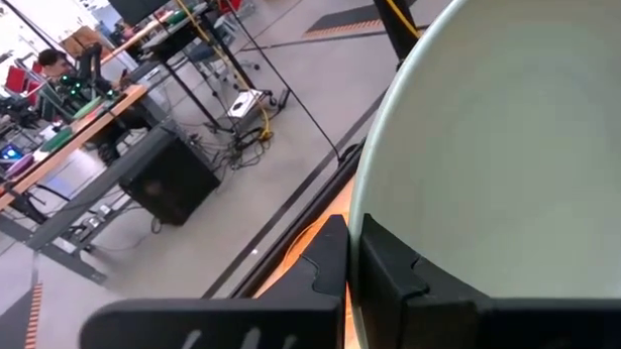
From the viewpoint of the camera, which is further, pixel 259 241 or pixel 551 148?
pixel 259 241

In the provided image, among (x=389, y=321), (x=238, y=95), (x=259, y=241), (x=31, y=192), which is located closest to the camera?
(x=389, y=321)

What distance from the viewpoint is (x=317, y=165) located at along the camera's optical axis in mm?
2191

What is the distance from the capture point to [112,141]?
257.6cm

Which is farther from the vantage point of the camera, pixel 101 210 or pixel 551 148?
pixel 101 210

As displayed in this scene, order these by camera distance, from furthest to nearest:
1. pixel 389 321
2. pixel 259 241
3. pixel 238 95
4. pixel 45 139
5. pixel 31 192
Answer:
pixel 238 95
pixel 31 192
pixel 45 139
pixel 259 241
pixel 389 321

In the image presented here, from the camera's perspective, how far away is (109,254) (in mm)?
2714

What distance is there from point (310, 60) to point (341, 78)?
0.813 m

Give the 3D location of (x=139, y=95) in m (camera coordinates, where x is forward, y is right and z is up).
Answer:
(2.349, -1.221, 0.567)

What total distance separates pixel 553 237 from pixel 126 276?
2.739 metres

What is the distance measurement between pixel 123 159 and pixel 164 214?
48.3 cm

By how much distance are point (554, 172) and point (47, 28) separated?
487.7 cm

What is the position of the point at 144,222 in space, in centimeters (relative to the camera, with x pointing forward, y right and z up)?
(282.2, -142.6, -41.3)

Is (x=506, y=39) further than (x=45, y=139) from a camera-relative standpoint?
No

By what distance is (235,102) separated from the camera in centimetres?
323.4

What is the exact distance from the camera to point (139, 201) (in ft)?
7.494

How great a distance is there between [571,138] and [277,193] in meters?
2.099

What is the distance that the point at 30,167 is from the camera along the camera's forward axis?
220.5 cm

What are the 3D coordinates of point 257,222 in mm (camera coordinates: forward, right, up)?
(2085, -333, -305)

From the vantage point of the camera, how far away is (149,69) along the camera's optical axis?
2792mm

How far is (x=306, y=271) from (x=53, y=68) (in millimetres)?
2960

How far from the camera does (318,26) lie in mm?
4243

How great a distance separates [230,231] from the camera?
2154 millimetres
